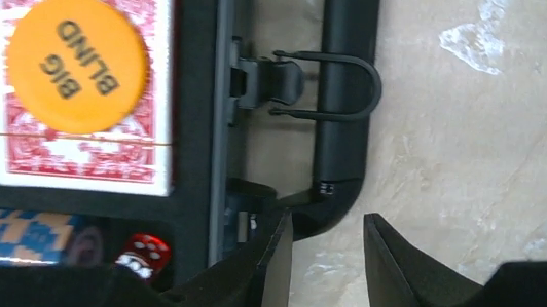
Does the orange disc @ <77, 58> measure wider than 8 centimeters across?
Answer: no
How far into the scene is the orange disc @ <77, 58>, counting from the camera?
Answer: It's about 15.4 centimeters away.
